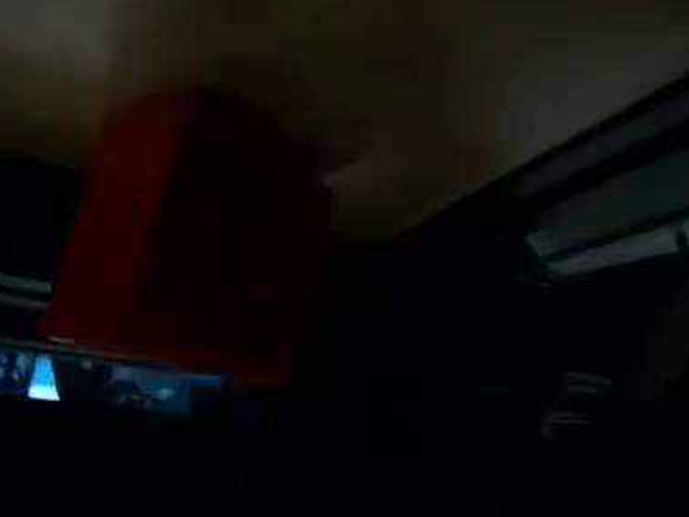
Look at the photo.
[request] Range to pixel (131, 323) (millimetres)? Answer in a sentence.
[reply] The estimated depth of pixel (131, 323) from the camera is 70 millimetres.
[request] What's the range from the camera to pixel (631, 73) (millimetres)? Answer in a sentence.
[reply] Pixel (631, 73) is at a depth of 72 millimetres.
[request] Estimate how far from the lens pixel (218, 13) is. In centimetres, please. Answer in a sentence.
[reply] The depth of pixel (218, 13) is 6.3 centimetres.
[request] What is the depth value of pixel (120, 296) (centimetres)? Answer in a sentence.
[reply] From where the picture was taken, pixel (120, 296) is about 7.1 centimetres away.
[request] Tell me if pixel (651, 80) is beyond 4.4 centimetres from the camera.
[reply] Yes
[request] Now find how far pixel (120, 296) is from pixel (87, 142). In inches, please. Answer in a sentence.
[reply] The segment joining pixel (87, 142) and pixel (120, 296) has a length of 1.3 inches.
